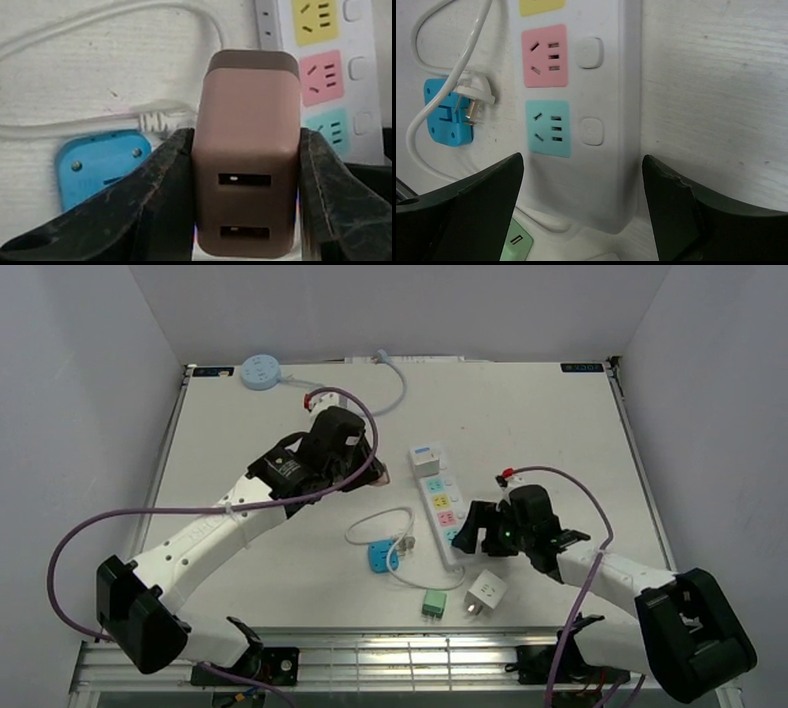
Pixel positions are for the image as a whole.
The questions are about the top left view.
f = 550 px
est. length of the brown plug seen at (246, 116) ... 5.6 cm
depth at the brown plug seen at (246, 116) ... 13.4 cm
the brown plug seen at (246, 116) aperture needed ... 2.4 cm
